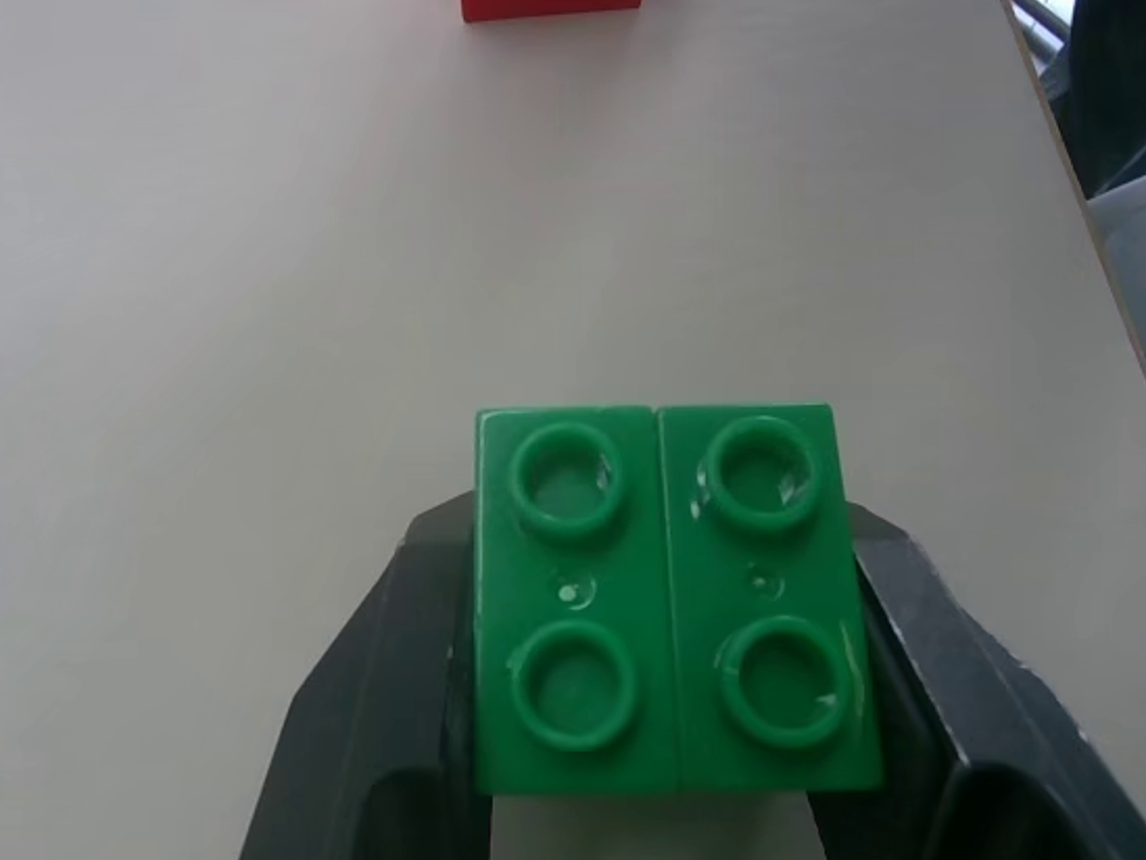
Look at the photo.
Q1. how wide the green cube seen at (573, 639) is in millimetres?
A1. approx. 17mm

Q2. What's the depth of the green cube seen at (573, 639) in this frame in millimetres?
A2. approx. 68mm

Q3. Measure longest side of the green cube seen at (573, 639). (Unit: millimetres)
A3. approx. 33mm

